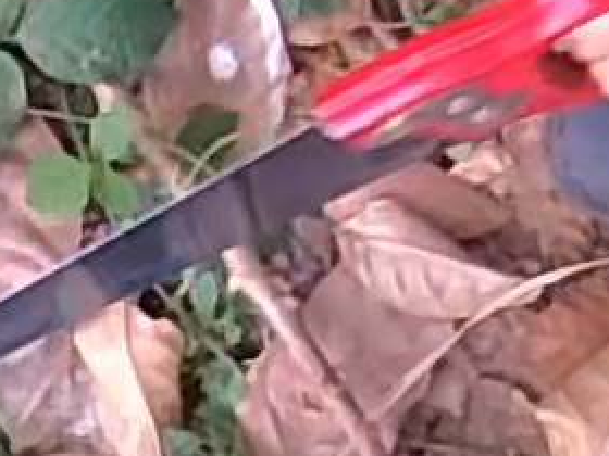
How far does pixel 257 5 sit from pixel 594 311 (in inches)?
7.53

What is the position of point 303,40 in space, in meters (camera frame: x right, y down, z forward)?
(-0.001, -0.081, 0.631)

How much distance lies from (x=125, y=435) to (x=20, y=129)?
137mm

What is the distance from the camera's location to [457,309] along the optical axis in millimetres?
613

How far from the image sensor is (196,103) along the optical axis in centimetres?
62.9

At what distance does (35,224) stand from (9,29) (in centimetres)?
8.5

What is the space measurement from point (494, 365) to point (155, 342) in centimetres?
14.4

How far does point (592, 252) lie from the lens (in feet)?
2.10

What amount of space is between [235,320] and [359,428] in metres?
0.07

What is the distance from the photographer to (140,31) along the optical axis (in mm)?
598

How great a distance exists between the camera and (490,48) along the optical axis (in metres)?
0.45

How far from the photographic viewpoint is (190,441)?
60.4 centimetres

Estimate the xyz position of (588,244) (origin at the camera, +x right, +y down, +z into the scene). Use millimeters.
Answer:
(121, 7, 642)

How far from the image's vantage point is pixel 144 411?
60.2cm

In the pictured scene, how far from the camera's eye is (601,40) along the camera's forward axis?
48.0cm

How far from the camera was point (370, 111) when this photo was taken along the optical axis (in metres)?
0.46

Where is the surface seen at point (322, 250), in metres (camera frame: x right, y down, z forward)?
(0.008, 0.010, 0.639)

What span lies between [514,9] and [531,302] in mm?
195
